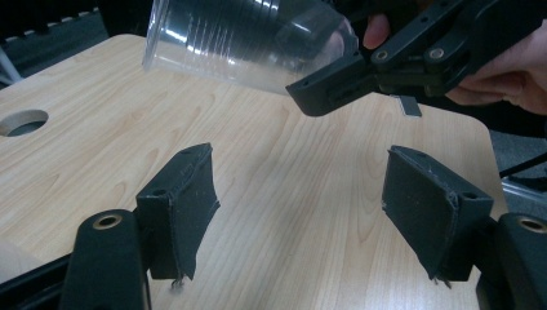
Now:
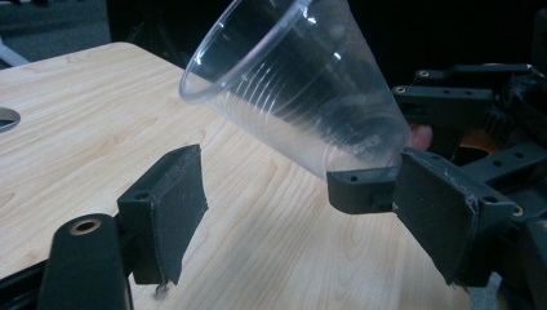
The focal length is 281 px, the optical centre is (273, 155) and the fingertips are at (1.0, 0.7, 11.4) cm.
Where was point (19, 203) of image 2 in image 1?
[65, 181]
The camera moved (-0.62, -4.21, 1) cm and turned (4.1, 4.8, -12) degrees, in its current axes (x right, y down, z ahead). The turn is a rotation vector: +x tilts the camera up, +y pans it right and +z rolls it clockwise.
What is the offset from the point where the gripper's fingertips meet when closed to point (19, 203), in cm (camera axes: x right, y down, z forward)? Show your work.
Same point in image 1: (65, 181)
Lens distortion: small
Corrected for the turn = (65, 181) rotated by (-4.1, -4.8, 12) degrees = (22, 154)
Shift in y = 154 - 203 = -49 px
Pixels from centre = 154 - 155 = -1 px
Depth = (focal length * move down - pixels from centre * move ahead) / shift = (281 * (-4.21) - (-1) * 1) / (-49) = (-1183.01 - (-1)) / (-49) = -1182.01 / (-49) = 24.1 cm
Right of the camera: about -22.0 cm
Down from the camera: about 4.2 cm
From the fingertips = (right, down, depth) - fingertips = (-22.0, 4.2, 24.1) - (1.0, 0.7, 11.4) = (-23.0, 3.5, 12.7) cm
Between the fingers? no
